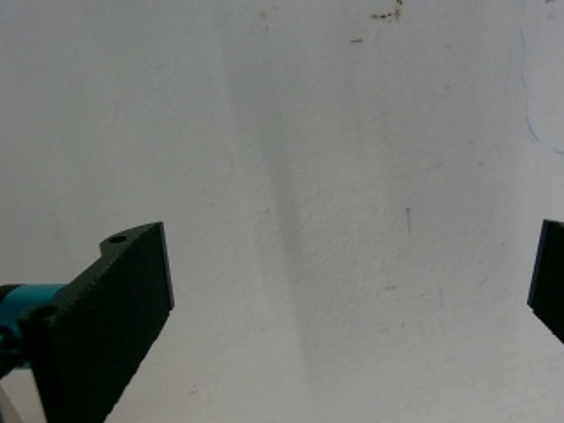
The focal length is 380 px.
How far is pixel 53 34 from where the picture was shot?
0.165 metres

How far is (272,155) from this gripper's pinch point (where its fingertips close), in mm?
79

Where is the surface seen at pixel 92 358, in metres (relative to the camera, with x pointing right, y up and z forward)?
(-0.033, -0.026, 0.069)

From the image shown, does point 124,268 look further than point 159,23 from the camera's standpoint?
No

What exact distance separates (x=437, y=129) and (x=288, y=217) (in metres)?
0.083

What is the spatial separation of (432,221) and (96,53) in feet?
0.569

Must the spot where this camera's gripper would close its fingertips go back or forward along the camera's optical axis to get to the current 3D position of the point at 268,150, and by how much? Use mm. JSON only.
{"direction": "forward", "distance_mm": 69}

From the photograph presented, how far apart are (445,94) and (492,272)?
3.93 inches

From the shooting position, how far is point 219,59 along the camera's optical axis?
16.8 centimetres

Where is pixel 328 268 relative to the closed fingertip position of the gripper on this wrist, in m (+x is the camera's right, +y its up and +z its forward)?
(0.008, -0.023, 0.087)

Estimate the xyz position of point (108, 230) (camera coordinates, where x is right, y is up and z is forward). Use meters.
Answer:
(-0.084, -0.009, 0.192)

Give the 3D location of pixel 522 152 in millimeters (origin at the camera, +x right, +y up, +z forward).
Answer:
(119, 29, 180)

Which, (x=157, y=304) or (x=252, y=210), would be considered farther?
(x=252, y=210)

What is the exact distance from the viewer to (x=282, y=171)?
0.183m

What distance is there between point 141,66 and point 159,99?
0.050 ft

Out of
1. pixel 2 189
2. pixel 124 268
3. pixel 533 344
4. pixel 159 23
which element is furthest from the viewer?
pixel 533 344

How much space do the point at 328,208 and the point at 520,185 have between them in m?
0.098

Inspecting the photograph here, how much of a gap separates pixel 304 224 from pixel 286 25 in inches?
3.59

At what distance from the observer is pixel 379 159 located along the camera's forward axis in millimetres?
181

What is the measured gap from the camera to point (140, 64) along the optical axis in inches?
6.64

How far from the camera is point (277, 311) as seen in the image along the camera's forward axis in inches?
8.13

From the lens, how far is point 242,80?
17.1cm

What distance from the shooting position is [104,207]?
0.189 m

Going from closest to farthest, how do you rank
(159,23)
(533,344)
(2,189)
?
(159,23) → (2,189) → (533,344)

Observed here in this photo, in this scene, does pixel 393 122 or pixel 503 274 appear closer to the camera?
pixel 393 122

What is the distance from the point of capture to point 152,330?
0.093m

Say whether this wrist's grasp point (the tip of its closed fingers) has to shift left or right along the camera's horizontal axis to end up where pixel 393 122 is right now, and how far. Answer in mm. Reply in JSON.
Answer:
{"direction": "right", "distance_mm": 36}
